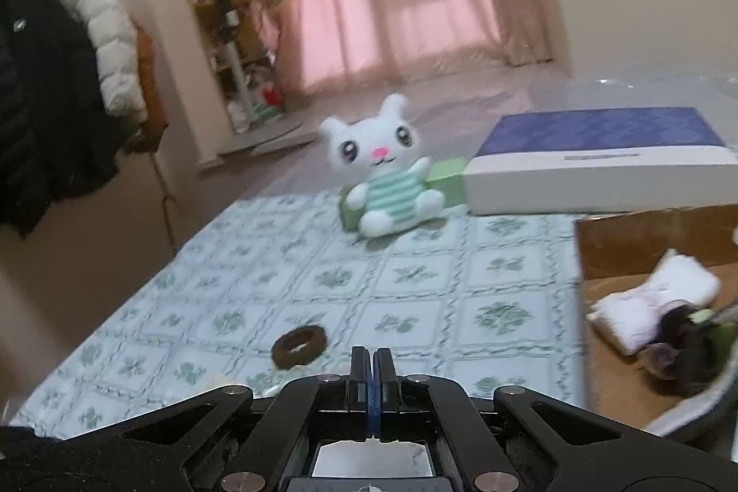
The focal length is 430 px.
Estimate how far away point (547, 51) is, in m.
1.662
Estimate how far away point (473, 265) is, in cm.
45.3
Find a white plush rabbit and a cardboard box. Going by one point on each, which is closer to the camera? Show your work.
White plush rabbit: at (375, 153), depth ≈ 53.2 cm
Cardboard box: at (616, 158), depth ≈ 44.5 cm
Depths: 44.5 < 53.2
Closer: cardboard box
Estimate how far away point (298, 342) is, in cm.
40.6
